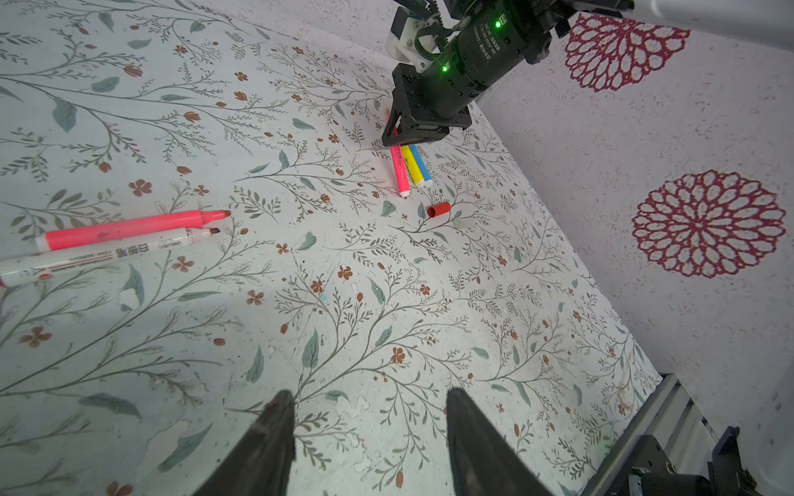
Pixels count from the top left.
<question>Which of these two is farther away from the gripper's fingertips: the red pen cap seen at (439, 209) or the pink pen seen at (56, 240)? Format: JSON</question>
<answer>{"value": "red pen cap"}</answer>
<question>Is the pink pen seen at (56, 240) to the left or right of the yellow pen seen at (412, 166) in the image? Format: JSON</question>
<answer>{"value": "left"}</answer>
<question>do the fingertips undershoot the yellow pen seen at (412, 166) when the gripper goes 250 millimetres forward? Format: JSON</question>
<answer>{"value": true}</answer>
